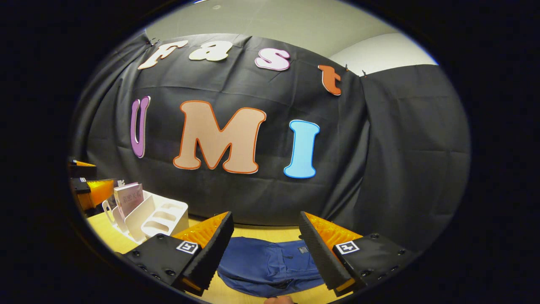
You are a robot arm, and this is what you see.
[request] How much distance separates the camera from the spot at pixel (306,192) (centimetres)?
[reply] Maybe 62.4 centimetres.
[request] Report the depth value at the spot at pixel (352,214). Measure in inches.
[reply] The spot at pixel (352,214) sits about 27.4 inches away.
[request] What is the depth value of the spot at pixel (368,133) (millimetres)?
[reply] About 748 millimetres from the camera.
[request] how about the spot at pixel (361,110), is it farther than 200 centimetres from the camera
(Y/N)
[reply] N
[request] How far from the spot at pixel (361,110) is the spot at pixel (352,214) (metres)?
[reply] Close to 0.822 metres.
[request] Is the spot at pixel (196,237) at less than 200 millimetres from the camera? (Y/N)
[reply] Y
